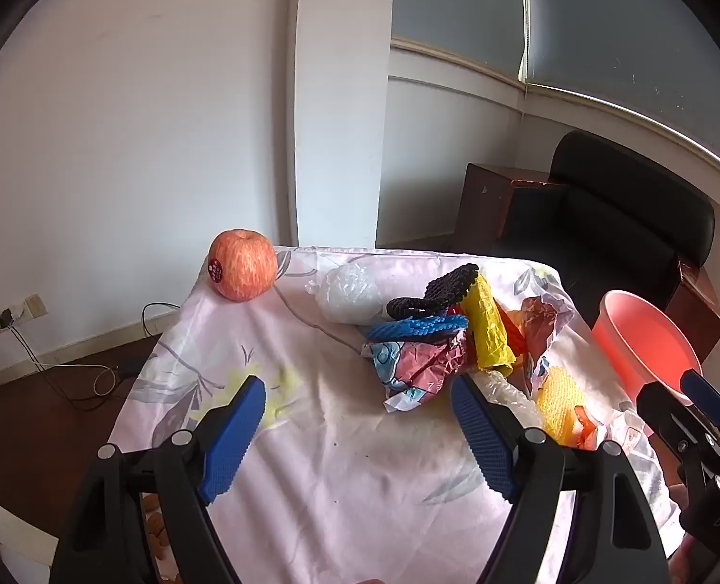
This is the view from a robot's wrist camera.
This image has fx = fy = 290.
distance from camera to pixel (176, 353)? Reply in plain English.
It's roughly 24.0 cm from the lens.
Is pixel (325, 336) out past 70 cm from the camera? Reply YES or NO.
NO
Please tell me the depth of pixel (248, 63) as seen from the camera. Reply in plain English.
Close to 58.6 cm.
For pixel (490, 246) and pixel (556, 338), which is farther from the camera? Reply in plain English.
Pixel (490, 246) lies farther out.
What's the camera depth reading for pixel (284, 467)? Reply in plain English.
Its depth is about 17.3 cm.
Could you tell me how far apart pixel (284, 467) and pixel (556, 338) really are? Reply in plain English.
approx 31.3 cm
